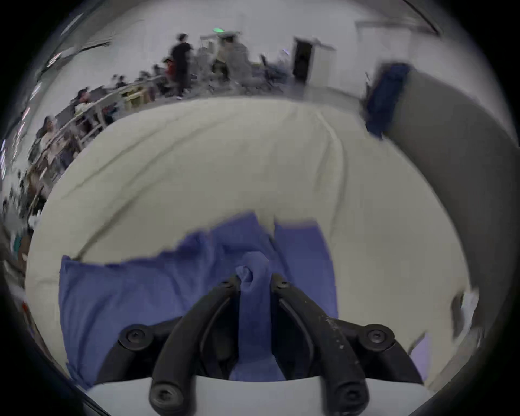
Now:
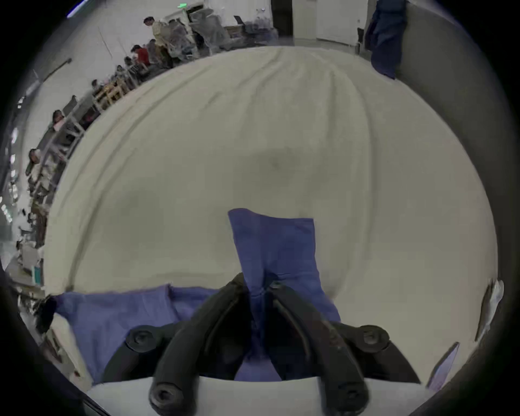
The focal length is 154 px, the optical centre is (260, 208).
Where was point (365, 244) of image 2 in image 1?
[325, 240]
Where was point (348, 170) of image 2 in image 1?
[319, 201]
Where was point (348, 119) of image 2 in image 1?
[325, 171]
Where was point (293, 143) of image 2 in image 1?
[289, 183]
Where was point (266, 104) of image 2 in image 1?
[275, 155]
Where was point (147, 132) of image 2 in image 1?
[185, 152]
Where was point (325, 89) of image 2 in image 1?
[315, 148]
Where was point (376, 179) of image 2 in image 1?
[336, 208]
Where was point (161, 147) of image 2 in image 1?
[200, 167]
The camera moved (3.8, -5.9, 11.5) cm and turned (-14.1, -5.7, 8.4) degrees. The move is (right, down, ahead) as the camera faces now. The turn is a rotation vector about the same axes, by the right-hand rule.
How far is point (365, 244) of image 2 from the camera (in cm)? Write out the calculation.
In image 1: (325, 240)
Lens distortion: too large to triangulate
Depth: about 12.5 cm
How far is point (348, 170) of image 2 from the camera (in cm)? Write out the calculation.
In image 1: (319, 201)
Lens distortion: too large to triangulate
Depth: about 15.7 cm
